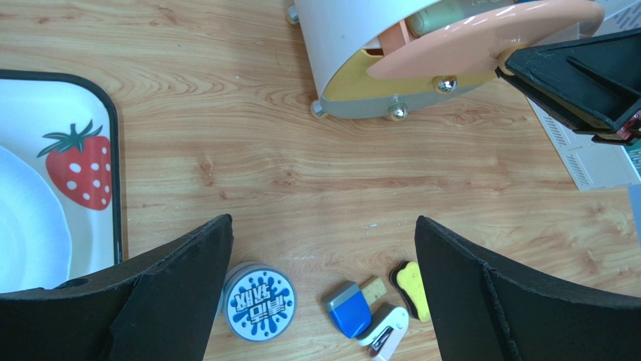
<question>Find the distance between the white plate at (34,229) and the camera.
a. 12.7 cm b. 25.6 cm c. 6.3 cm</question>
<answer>b</answer>
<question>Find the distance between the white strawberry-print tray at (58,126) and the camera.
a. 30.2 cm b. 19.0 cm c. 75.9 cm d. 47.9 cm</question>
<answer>a</answer>
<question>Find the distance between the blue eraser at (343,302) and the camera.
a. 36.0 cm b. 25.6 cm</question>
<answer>a</answer>
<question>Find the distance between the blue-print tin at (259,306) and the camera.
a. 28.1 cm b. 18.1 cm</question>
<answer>a</answer>
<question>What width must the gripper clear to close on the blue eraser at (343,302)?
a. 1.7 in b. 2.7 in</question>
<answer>a</answer>
